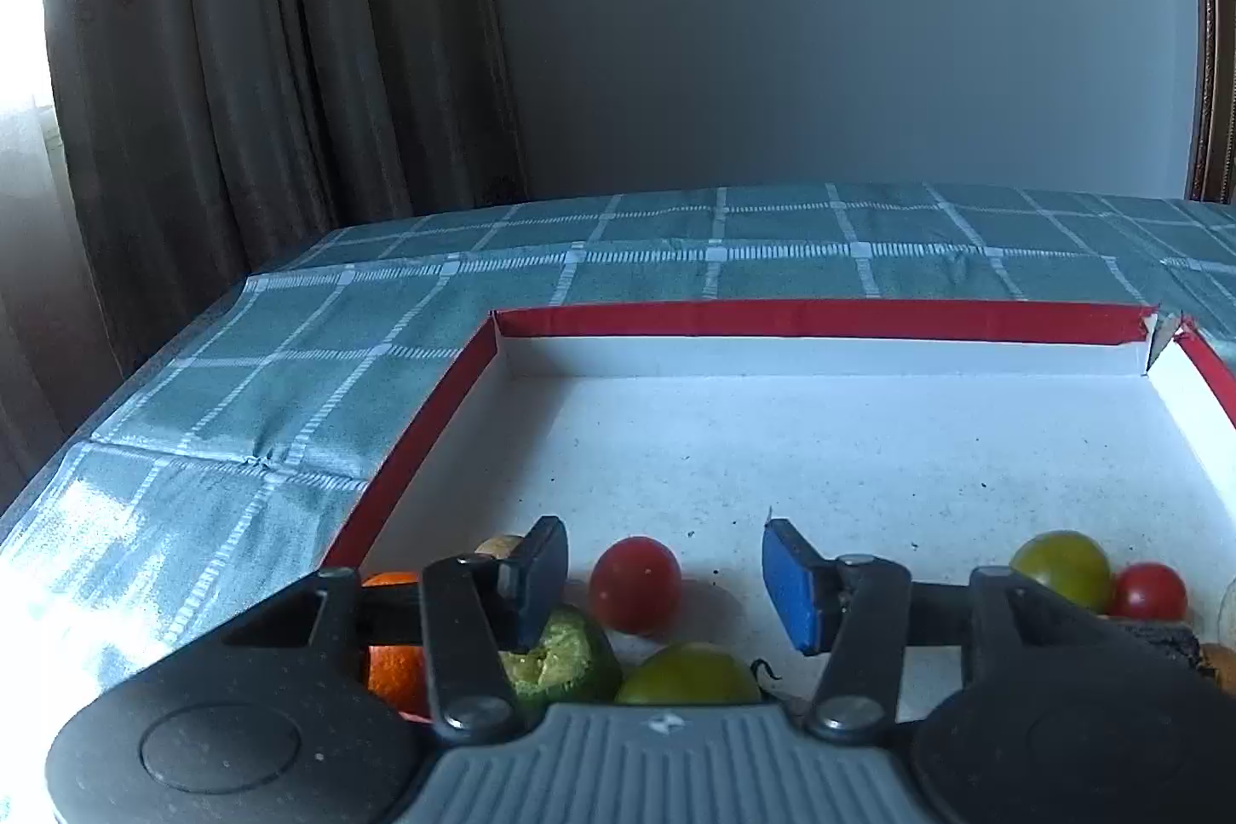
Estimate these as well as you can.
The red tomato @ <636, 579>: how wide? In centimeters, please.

It measures about 2.4 cm.

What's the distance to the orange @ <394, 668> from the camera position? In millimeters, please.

Close to 130 mm.

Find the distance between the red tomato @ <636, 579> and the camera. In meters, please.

0.162 m, roughly.

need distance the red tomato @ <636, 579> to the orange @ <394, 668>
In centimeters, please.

It comes to 6.7 cm.

